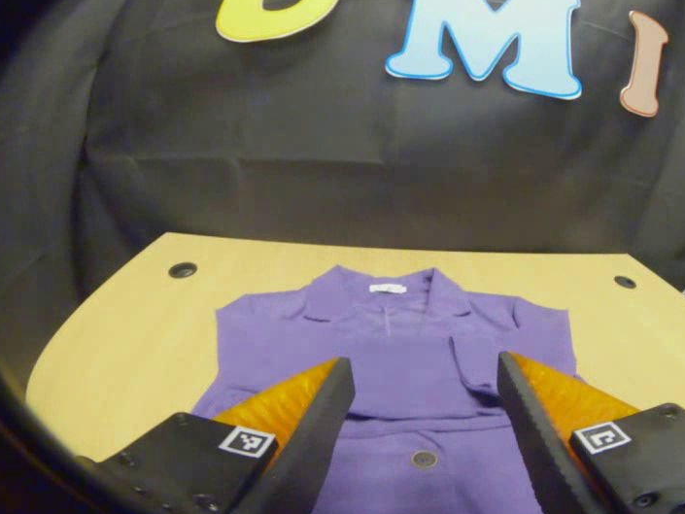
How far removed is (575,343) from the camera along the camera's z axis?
1.100ft

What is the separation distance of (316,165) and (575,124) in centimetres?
54.1

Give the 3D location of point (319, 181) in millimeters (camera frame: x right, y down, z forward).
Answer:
(-51, -168, 603)

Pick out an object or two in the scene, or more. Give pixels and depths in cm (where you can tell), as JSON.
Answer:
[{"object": "purple buttoned garment", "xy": [395, 338], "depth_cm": 38.6}, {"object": "button", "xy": [423, 458], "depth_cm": 21.8}, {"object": "wooden table", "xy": [124, 338]}, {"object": "chest", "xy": [484, 352], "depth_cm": 33.6}]

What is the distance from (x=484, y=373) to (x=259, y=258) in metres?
0.462

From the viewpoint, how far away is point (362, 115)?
0.516m

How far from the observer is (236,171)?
24.63 inches

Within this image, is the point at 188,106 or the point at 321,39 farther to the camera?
the point at 188,106

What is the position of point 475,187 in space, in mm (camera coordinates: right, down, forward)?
(259, -157, 556)

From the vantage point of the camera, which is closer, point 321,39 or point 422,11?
point 422,11

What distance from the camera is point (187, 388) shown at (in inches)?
12.14

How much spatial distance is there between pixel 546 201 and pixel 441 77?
14.64 inches

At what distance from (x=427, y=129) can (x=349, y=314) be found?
15.36 inches

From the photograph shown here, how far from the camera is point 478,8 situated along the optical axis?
0.348 meters

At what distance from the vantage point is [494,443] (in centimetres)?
21.6

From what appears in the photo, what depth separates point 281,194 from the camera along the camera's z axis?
2.079ft

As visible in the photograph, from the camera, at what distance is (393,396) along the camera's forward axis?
28.0 cm
